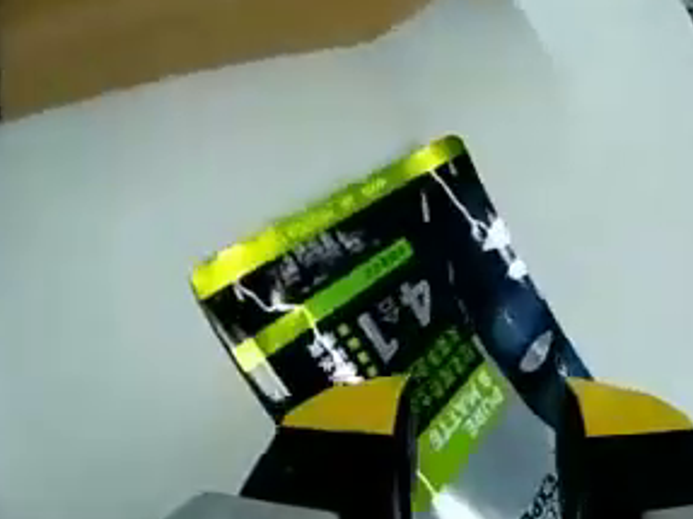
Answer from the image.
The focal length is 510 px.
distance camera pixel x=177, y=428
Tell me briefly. 0.126 m or so.
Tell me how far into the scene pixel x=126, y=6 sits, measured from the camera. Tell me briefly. Roughly 0.102 m.
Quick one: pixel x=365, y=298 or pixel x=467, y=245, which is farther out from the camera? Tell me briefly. pixel x=467, y=245
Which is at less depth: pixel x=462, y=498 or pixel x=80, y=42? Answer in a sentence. Pixel x=80, y=42 is nearer the lens.
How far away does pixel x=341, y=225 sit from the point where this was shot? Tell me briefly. Close to 0.172 m.
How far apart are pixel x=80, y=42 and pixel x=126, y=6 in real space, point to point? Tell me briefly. About 0.016 m, straight-line.
